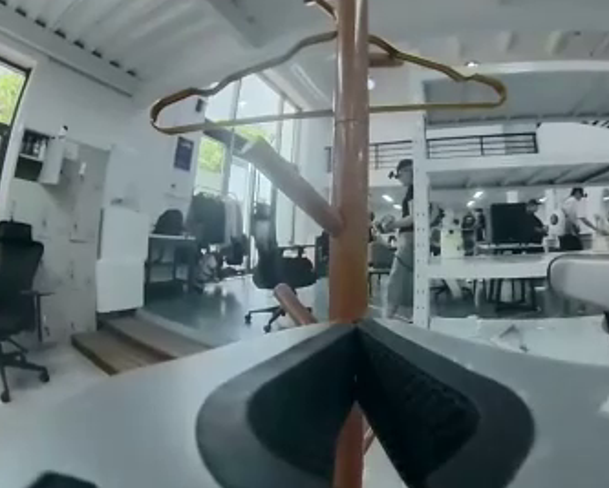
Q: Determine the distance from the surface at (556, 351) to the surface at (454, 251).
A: 26.0 in
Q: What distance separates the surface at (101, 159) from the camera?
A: 97.5 in
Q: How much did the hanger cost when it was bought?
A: The photo can't show what the hanger cost.
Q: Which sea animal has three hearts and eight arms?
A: An octopus
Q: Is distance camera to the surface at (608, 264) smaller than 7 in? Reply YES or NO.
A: YES
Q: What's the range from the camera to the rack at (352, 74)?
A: 8.6 in
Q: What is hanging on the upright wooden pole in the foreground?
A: A hanger is hanging on the wooden pole.
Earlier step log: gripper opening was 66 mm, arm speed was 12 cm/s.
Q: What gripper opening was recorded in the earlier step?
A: The recorded gripper opening was 66 mm.
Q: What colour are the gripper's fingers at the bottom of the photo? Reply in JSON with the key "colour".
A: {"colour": "black"}
